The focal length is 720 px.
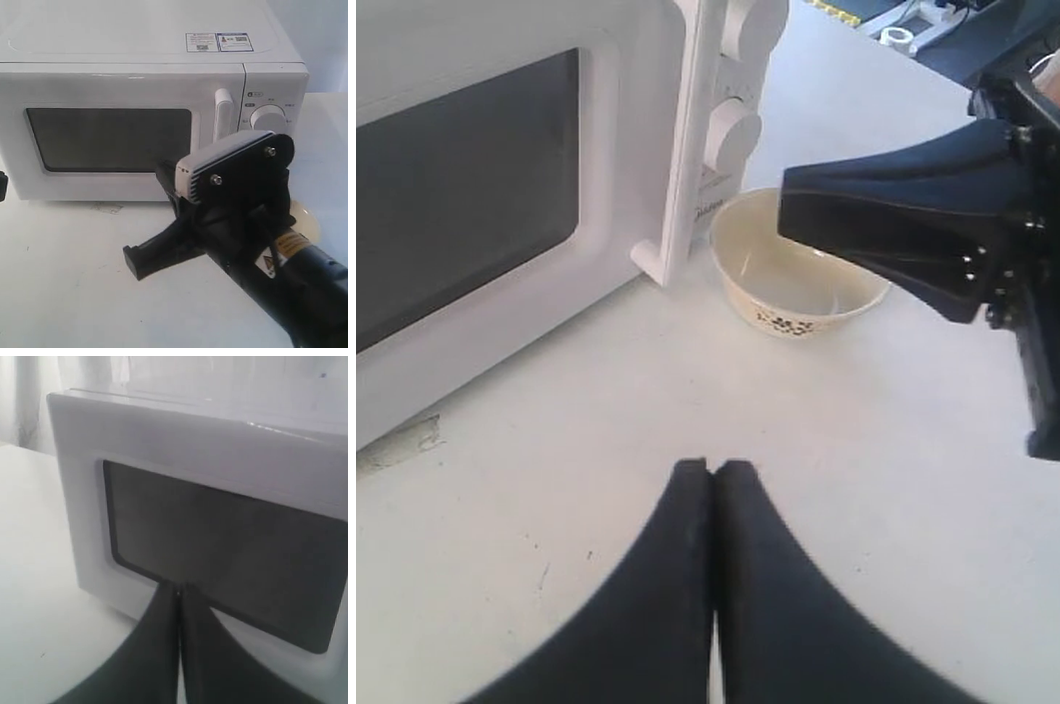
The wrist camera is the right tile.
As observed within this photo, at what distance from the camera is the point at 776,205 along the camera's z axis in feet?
1.713

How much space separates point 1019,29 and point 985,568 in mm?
2703

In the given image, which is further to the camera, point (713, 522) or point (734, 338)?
point (734, 338)

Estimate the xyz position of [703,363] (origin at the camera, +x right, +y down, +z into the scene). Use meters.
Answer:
(-0.002, 0.007, 0.476)

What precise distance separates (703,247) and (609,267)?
0.143m

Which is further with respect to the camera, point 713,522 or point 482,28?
point 482,28

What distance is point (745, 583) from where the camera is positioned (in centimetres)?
8.2

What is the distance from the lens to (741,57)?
0.400m

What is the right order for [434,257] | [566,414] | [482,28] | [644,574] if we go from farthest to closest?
[566,414]
[434,257]
[482,28]
[644,574]

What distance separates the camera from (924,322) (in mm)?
532

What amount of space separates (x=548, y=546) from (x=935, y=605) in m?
0.205

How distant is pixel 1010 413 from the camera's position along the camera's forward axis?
485mm

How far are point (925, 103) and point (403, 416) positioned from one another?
24.01 inches

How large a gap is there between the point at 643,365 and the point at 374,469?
165mm

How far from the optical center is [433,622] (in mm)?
350

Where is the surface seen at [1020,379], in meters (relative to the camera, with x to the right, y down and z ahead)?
(0.217, 0.018, 0.507)

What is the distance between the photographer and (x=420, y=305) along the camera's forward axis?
0.335 metres

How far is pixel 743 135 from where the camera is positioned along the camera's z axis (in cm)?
45.0

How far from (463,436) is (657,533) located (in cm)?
35.1

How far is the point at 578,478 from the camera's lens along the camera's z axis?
40.8cm

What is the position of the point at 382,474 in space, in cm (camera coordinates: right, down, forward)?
(-17.5, 6.6, 39.4)

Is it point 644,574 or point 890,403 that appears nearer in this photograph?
point 644,574

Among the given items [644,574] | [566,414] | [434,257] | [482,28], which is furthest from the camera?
[566,414]
